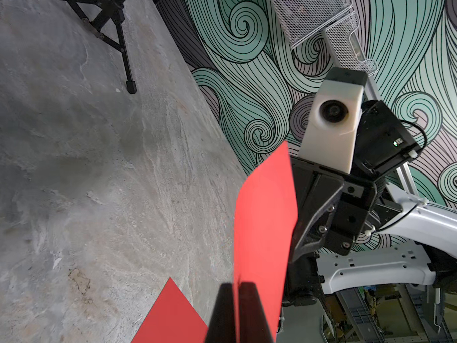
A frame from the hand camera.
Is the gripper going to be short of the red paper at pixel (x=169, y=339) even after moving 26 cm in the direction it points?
No
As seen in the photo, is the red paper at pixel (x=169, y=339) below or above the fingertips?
Below
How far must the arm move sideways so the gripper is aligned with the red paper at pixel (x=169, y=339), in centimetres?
left 9.3
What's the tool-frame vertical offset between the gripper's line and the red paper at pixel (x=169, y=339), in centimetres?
down 24.5
